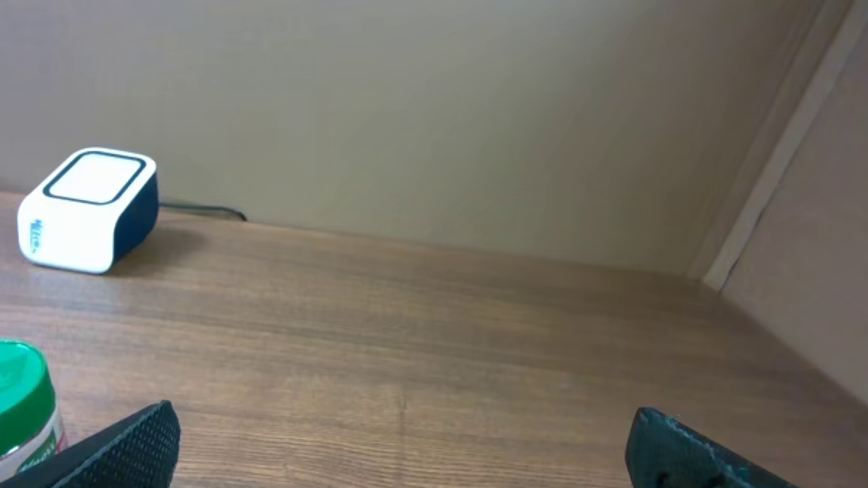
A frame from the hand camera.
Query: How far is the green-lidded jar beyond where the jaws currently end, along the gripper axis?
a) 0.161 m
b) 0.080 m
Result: b
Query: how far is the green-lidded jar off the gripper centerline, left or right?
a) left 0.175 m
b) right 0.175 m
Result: a
